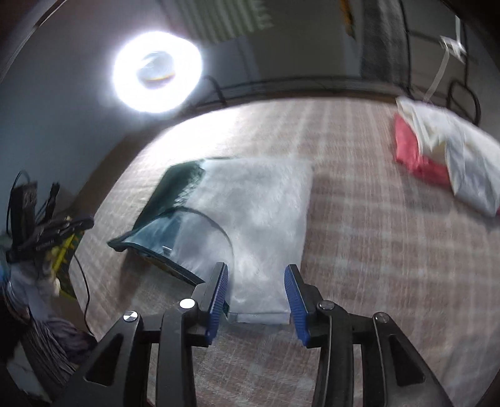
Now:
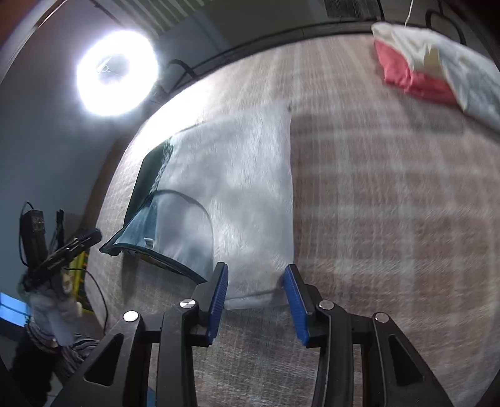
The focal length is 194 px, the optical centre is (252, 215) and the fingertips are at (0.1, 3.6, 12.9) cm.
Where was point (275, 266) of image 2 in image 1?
[283, 294]
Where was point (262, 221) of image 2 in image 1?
[277, 258]
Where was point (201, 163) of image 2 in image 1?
[230, 195]
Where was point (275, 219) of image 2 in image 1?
[288, 259]
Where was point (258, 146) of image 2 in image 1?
[283, 195]
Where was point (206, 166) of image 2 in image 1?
[234, 199]
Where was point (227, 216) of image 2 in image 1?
[247, 247]
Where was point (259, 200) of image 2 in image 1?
[277, 241]
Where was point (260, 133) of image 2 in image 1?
[286, 184]
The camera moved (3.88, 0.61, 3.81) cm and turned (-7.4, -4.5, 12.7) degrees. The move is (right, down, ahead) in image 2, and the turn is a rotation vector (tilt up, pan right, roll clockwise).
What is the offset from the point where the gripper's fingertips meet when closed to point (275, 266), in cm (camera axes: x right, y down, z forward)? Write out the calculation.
In image 1: (283, 294)
Lens distortion: too large to triangulate
Depth ≈ 13.1 cm
Right of the camera ≈ 1.6 cm
Down from the camera ≈ 3.6 cm
Offset = (right, down, depth) − fingertips = (1.6, 3.6, 13.1) − (0.1, 3.6, 12.9) = (1.5, 0.0, 0.2) cm
Between the fingers? yes
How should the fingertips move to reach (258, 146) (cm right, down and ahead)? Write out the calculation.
In image 1: (283, 195)
Lens distortion: small
Corrected for the turn = (283, 195) rotated by (7.4, 4.5, -12.7) degrees = (291, 160)
Parallax in x = 291 − 258 = 33 px
Pixels from centre = 291 − 252 = 39 px
Depth = (focal length × move right − pixels from centre × move ahead) ÷ parallax = (194 × 3.88 − 39 × 3.81) ÷ 33 = (752.72 − 148.59) ÷ 33 = 604.13 ÷ 33 = 18.3 cm
Right of the camera ≈ 0.6 cm
Down from the camera ≈ -6.8 cm
Offset = (right, down, depth) − fingertips = (0.6, -6.8, 18.3) − (0.1, 3.6, 12.9) = (0.5, -10.4, 5.4) cm
Between the fingers? no
